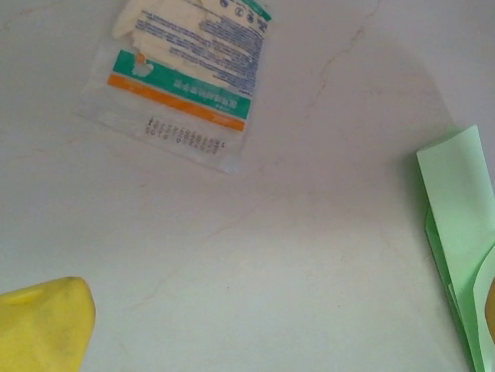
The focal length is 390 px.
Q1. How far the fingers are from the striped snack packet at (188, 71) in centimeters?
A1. 17 centimeters

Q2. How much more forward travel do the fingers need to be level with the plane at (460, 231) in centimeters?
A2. 19 centimeters

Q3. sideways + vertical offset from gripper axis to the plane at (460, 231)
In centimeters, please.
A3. right by 14 centimeters, down by 13 centimeters

